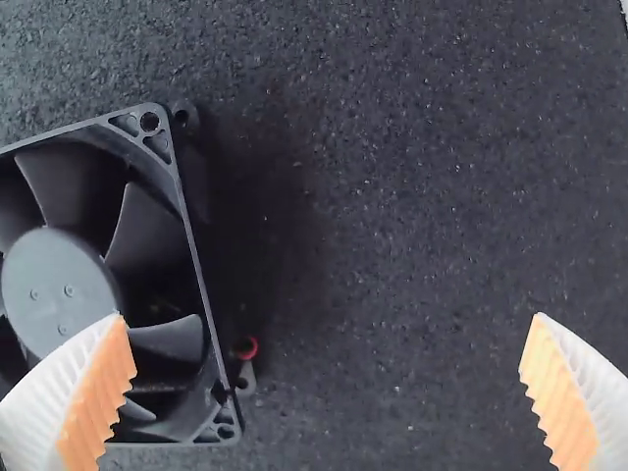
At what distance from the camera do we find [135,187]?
125 mm

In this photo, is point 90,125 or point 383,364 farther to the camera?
point 383,364

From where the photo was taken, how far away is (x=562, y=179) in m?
0.151

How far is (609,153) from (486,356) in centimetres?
7.9

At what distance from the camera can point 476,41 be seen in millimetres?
140

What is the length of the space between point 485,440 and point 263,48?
0.151 m

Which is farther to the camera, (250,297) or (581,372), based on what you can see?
(250,297)

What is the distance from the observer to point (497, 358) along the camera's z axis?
0.168 meters

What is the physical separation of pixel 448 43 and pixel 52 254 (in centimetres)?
12.5

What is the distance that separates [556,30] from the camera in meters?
0.137

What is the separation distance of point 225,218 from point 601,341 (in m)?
0.135

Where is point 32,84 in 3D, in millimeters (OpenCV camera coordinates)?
(-95, -53, 145)

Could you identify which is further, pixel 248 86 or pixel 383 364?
pixel 383 364

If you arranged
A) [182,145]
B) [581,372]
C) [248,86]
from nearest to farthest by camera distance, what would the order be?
[581,372]
[182,145]
[248,86]

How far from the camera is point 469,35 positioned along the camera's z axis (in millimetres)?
139

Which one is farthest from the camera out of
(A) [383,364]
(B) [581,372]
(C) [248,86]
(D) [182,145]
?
(A) [383,364]

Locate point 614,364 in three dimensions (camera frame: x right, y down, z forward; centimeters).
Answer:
(10.9, 4.4, 16.8)

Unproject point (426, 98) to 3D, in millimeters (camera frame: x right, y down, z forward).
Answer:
(30, -42, 145)

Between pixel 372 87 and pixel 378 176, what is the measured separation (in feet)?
0.084

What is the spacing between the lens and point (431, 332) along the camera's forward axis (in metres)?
0.166

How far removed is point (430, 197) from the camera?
154 millimetres

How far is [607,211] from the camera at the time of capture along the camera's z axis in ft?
0.501

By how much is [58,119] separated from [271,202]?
75 mm
